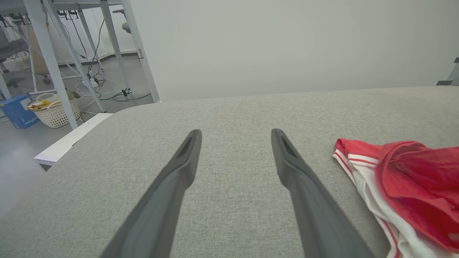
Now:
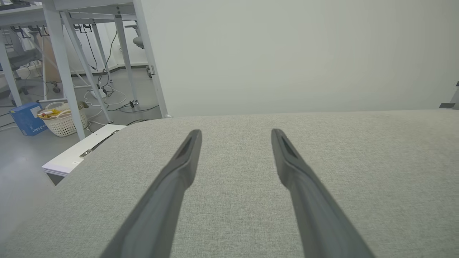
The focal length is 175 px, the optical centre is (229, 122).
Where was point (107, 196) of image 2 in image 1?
[93, 181]
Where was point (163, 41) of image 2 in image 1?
[150, 22]
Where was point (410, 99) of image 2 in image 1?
[406, 77]
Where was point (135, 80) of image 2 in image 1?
[127, 68]
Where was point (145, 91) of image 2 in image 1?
[137, 79]
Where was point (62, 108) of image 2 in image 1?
[52, 99]
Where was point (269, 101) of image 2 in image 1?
[264, 83]
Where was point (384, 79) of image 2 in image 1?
[381, 56]
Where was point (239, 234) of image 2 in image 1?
[228, 213]
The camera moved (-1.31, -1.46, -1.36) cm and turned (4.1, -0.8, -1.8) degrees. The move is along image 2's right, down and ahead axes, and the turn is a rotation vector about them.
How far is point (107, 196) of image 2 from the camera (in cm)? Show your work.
Same point in image 1: (93, 181)
Lens distortion: small
Corrected for the turn = (93, 181) rotated by (-4.1, 0.8, 1.8) degrees = (91, 190)
Parallax in x = 91 - 107 = -16 px
Pixels from centre = 91 - 229 = -138 px
Depth = (focal length * move right - pixels from centre * move ahead) / parallax = (175 * (-1.31) - (-138) * (-1.36)) / (-16) = (-229.25 - 187.68) / (-16) = -416.93 / (-16) = 26.1 cm
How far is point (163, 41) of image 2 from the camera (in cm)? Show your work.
Same point in image 1: (150, 22)
Lens distortion: small
Corrected for the turn = (150, 22) rotated by (-4.1, 0.8, 1.8) degrees = (159, 36)
Parallax in y = 36 - 41 = -5 px, too small to triangulate
Estimated depth: about 61.9 cm
